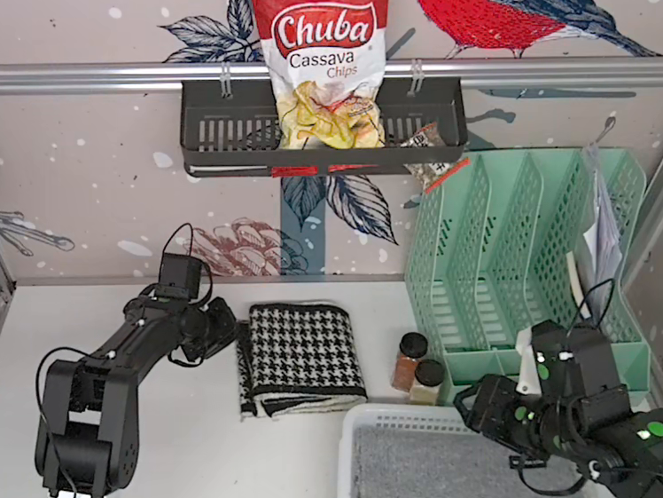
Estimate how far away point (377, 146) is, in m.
0.904
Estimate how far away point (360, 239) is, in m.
1.238
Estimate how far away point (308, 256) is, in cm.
125.4
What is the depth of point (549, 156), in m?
1.054
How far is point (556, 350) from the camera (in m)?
0.595
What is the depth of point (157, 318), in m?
0.824
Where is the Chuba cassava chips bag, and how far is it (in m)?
(327, 87), 0.866 m
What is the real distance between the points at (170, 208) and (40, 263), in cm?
29.1
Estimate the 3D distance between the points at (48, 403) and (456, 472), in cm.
54.3
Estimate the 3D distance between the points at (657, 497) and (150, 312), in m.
0.591
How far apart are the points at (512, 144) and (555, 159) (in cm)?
7.6
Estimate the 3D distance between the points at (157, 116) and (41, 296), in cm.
43.8
